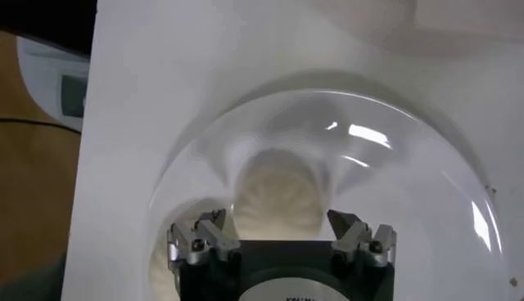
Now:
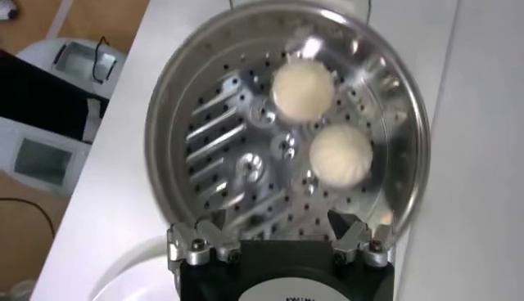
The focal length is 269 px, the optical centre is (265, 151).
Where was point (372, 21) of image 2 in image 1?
out of view
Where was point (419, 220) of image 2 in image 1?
out of view
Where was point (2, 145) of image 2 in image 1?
[45, 88]
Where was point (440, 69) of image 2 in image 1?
out of view
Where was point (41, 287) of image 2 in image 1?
[84, 186]
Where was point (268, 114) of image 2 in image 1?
out of view
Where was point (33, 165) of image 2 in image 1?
[79, 105]
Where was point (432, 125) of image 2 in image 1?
out of view
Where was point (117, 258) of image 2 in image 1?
[182, 129]
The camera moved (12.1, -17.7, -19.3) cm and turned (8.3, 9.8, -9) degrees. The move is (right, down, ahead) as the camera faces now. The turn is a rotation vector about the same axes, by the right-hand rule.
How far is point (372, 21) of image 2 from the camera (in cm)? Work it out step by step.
Same point in image 1: out of view, so can't triangulate
Depth by eye ~ 54.6 cm
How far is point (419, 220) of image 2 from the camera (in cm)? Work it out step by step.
Same point in image 1: out of view, so can't triangulate
Depth by eye ~ 50.2 cm
